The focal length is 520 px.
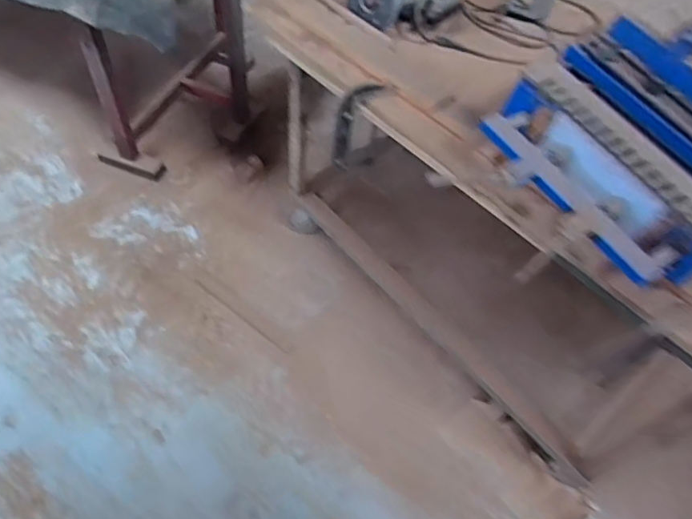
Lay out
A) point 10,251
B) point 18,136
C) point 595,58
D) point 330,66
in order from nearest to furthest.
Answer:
point 595,58 < point 330,66 < point 10,251 < point 18,136

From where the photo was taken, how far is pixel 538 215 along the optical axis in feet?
3.081

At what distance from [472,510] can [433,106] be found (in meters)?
1.025

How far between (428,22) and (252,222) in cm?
88.2

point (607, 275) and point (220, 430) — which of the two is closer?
point (607, 275)

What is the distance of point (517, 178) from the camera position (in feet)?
2.956

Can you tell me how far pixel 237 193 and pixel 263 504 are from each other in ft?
3.355

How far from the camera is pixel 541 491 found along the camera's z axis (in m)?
1.416

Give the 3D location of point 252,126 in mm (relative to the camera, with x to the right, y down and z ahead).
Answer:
(-374, -525, 2057)

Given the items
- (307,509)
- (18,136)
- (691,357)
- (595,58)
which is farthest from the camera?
(18,136)

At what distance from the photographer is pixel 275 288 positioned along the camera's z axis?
1630 mm

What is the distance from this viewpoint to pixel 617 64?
935mm

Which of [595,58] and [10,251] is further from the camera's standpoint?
[10,251]

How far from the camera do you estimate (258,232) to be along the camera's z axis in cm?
179.5

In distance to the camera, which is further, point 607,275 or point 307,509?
point 307,509

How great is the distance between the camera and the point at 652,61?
0.899 metres

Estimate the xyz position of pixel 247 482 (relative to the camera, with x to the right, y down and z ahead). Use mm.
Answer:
(-265, 593, 1361)

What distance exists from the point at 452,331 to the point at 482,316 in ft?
1.546

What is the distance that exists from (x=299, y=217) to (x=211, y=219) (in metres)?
0.331

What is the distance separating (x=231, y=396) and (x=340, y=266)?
21.95 inches

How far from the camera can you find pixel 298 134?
149.8cm

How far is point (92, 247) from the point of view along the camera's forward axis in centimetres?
172.4

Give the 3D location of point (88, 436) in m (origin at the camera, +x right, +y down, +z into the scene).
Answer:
(-0.700, 0.481, 1.370)
